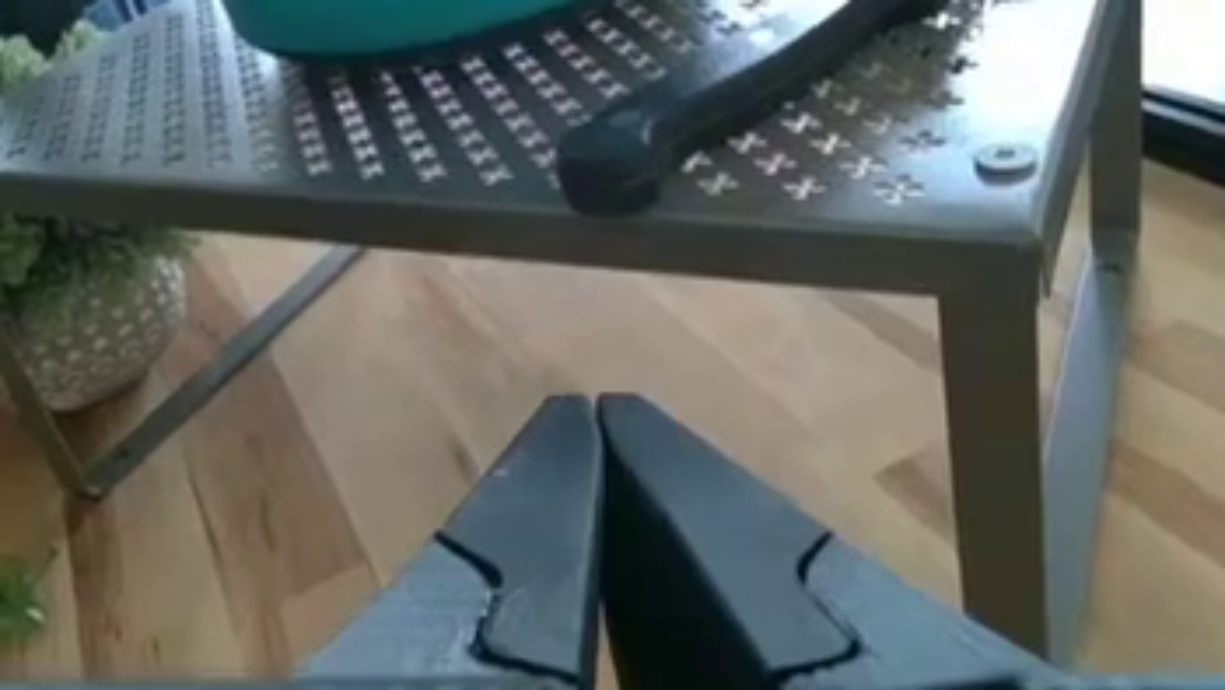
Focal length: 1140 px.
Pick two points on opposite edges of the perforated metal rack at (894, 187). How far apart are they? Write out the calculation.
Actual span ≈ 36.1 cm
Opposite edges: (20, 92), (1133, 251)
Apparent span = √((1133 − 20)² + (251 − 92)²) = 1124 px
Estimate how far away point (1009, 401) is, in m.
0.182
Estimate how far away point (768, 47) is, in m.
0.224
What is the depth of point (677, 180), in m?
0.207
